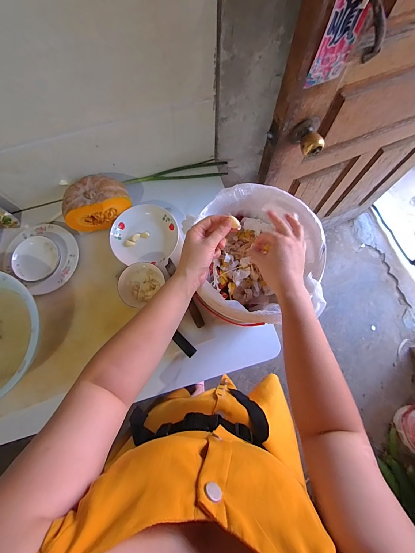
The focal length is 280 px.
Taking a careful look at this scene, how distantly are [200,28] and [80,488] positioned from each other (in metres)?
0.710

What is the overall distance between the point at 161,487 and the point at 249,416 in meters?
0.254

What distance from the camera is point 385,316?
142.1 cm

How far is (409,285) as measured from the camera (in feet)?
4.783

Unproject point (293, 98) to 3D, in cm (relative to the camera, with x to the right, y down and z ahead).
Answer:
(17.1, -35.4, 54.8)

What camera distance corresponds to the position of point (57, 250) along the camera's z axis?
745 mm

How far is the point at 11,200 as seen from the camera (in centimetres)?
76.4

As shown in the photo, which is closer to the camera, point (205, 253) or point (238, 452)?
point (238, 452)

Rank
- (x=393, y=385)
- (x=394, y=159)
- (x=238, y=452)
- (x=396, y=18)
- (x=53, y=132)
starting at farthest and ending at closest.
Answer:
1. (x=393, y=385)
2. (x=394, y=159)
3. (x=53, y=132)
4. (x=396, y=18)
5. (x=238, y=452)

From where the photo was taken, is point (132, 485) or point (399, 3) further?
point (399, 3)

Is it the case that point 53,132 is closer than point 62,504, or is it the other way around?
point 62,504

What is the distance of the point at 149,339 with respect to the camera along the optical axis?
0.404m

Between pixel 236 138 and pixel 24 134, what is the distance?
1.818ft

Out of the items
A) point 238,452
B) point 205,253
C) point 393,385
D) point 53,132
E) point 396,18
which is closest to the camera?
point 238,452

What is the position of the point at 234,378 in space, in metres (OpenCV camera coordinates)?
(0.131, 0.498, 1.342)

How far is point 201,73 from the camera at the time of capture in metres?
0.590

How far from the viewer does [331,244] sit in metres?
1.522

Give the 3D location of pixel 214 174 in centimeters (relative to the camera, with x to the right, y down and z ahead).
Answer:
(2.1, -32.0, 86.3)

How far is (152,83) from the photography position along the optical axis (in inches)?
23.31

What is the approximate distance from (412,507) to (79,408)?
141.2cm

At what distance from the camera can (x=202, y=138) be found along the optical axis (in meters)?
0.765

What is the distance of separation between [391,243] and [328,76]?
1.269 meters

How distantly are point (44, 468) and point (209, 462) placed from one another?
15.5cm
